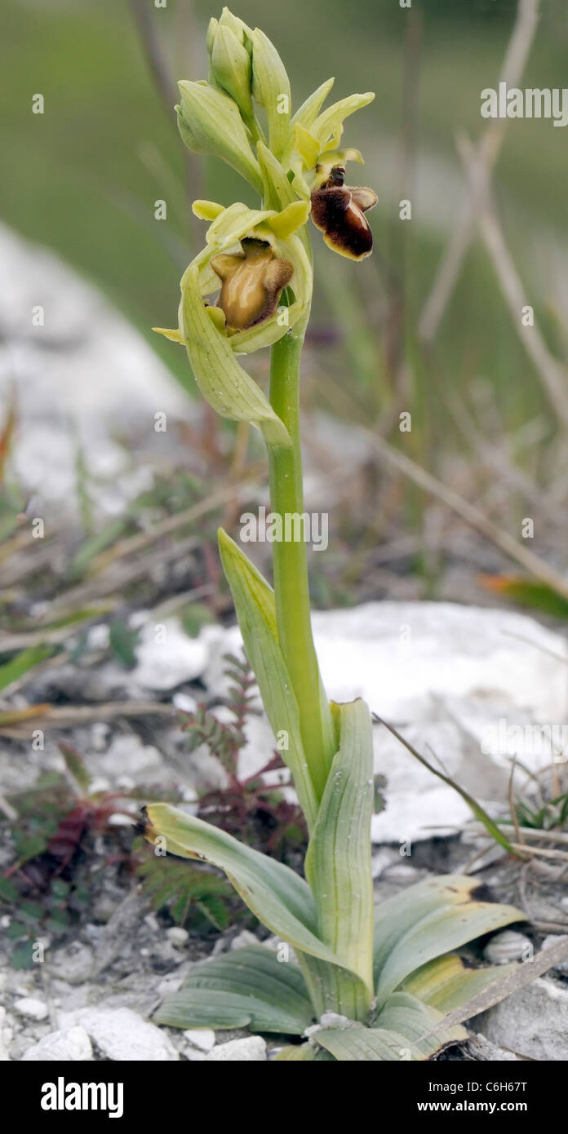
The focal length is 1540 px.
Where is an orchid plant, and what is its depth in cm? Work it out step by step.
Pixel: (328, 738)
Edge pixels: (232, 16), (343, 1056)
Apparent size = sqrt((343 - 232)**2 + (1056 - 16)**2) = 1046 px
Real size ~ 14.4 cm
Depth = focal length * real size / apparent size = 1540 * 14.4 / 1046 = 21.2 cm
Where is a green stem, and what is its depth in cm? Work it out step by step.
Pixel: (294, 563)
Edge pixels: (280, 342), (317, 794)
Apparent size = sqrt((317 - 280)**2 + (794 - 342)**2) = 454 px
Real size ~ 6.1 cm
Depth = focal length * real size / apparent size = 1540 * 6.1 / 454 = 20.7 cm
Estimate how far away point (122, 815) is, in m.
0.257
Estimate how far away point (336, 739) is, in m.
0.218
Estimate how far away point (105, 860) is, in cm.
25.5
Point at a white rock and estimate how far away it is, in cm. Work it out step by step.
Pixel: (122, 1034)
Edge pixels: (63, 1012), (178, 1056)
Apparent size = sqrt((178 - 63)**2 + (1056 - 1012)**2) = 123 px
Real size ~ 1.7 cm
Depth = focal length * real size / apparent size = 1540 * 1.7 / 123 = 21.3 cm
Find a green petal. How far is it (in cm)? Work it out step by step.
Pixel: (224, 369)
Edge pixels: (185, 273), (268, 444)
Apparent size = sqrt((268 - 185)**2 + (444 - 273)**2) = 190 px
Real size ~ 2.4 cm
Depth = focal length * real size / apparent size = 1540 * 2.4 / 190 = 19.5 cm
